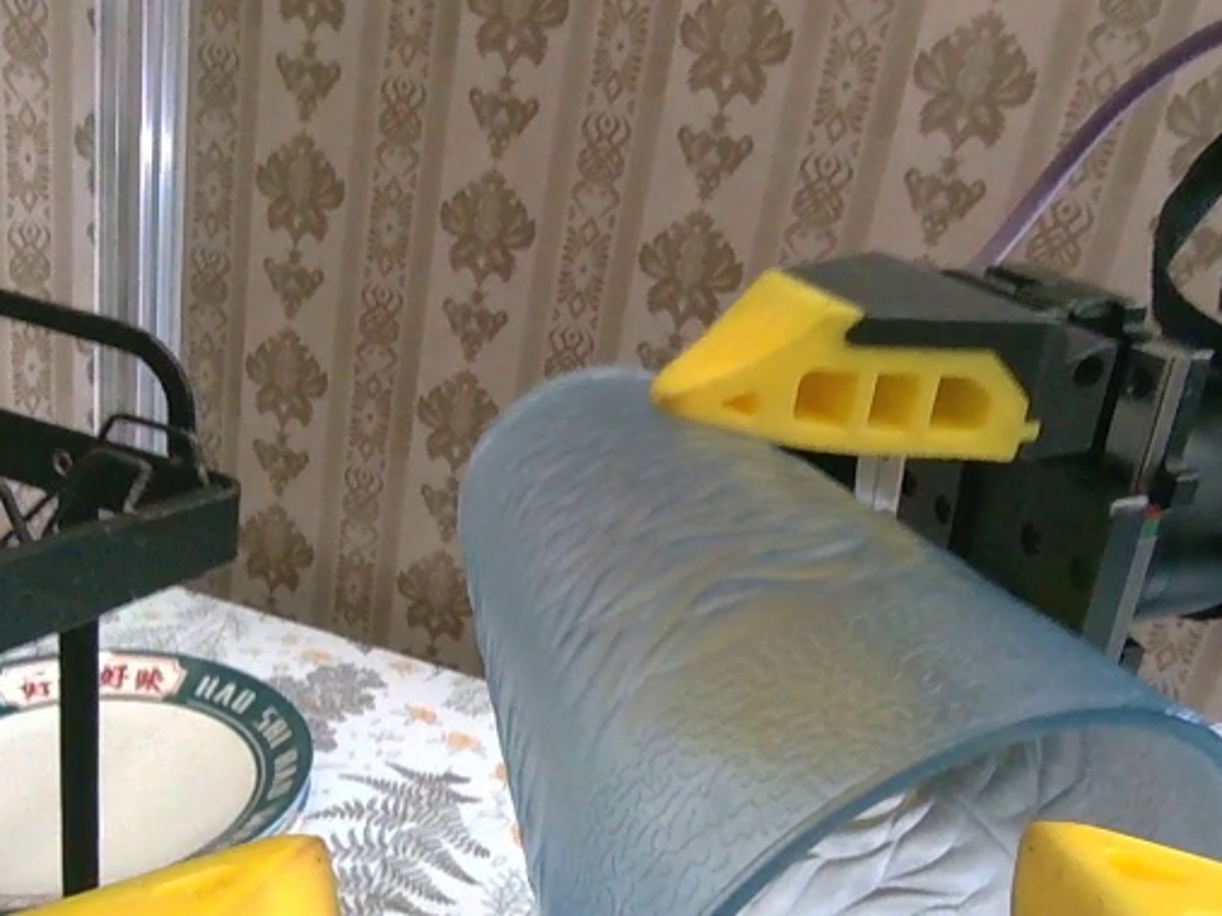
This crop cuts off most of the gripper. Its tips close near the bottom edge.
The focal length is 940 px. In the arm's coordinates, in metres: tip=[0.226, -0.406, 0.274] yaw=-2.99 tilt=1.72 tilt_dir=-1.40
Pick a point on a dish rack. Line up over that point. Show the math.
Dish rack: at (116, 519)
Spot straight below the gripper: (669, 875)
Gap right in the image ≈ -0.104 m
Gap up in the image ≈ 0.091 m
Image right, in the arm's axes = (cos(yaw), sin(yaw)) = (cos(-2.99), sin(-2.99)) = (-0.989, -0.151)
Image up, in the arm's axes = (-sin(yaw), cos(yaw)) = (0.151, -0.989)
Move = gap right × image right + gap up × image up = -0.104 × (-0.989, -0.151) + 0.091 × (0.151, -0.989) = (0.117, -0.074) m
Target = tip + move = (0.226, -0.406) + (0.117, -0.074) = (0.343, -0.480) m
Distance to move = √(0.117² + (-0.074)²) = 0.138 m
Lined up to begin with (within 0.02 m)? 0.138 ≥ 0.02, so no
